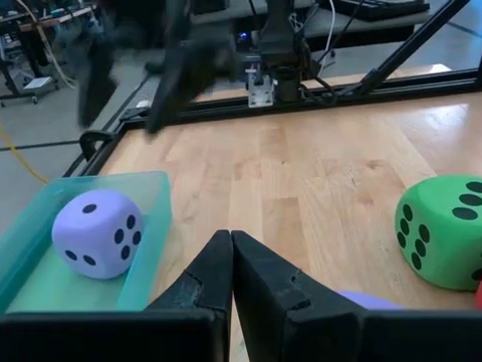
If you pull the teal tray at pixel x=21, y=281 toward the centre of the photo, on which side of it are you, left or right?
Right.
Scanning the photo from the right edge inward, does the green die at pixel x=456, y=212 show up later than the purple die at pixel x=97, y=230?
No.
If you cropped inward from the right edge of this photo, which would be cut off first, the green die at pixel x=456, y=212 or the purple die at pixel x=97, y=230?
The green die.
